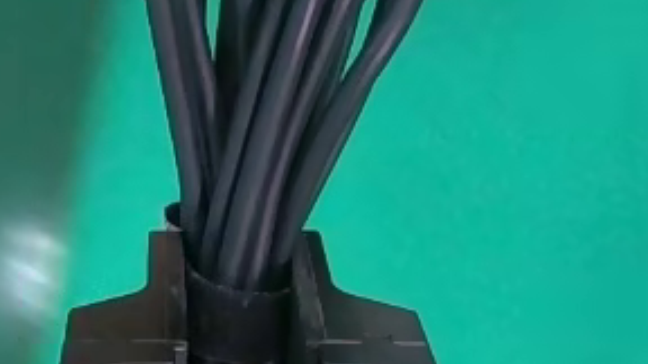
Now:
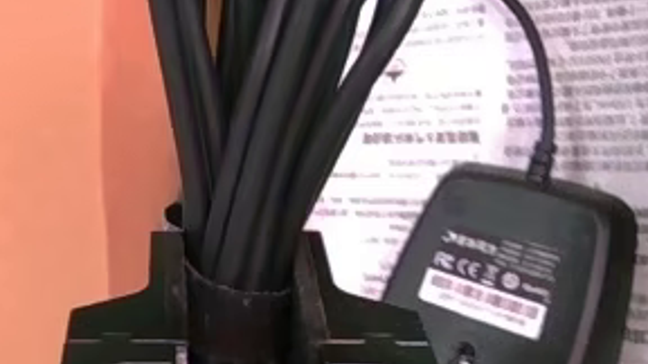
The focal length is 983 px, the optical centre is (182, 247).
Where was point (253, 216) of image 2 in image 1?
moved
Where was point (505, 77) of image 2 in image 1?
out of view
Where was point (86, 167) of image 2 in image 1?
out of view
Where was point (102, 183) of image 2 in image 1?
out of view
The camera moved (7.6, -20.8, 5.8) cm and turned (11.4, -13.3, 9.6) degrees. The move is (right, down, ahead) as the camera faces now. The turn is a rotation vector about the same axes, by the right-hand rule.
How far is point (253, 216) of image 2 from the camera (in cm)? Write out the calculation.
Same point in image 1: it moved, so can't triangulate
Depth by eye ≈ 14.6 cm
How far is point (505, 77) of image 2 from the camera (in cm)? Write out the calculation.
Same point in image 1: out of view, so can't triangulate
Depth by eye ≈ 25.2 cm
